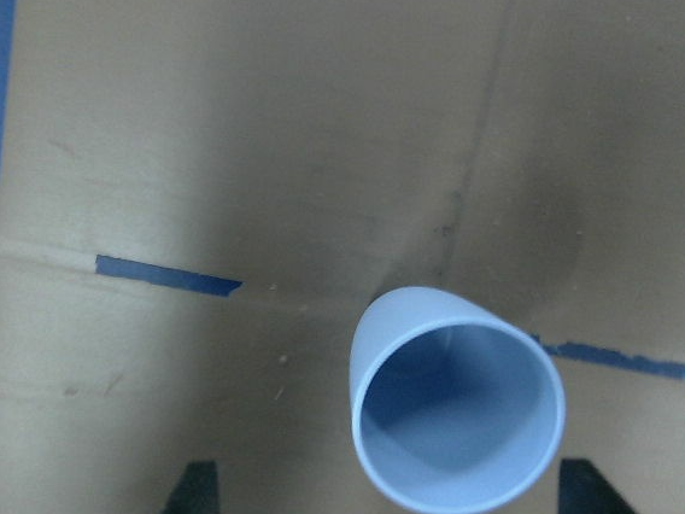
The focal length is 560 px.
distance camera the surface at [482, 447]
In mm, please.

About 241 millimeters.

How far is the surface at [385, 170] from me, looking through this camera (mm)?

About 288 millimeters.

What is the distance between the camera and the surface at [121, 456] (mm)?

About 310 millimeters.

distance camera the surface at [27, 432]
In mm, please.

About 304 millimeters.

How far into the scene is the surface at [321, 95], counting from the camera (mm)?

About 279 millimeters.

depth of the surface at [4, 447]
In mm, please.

About 305 millimeters.

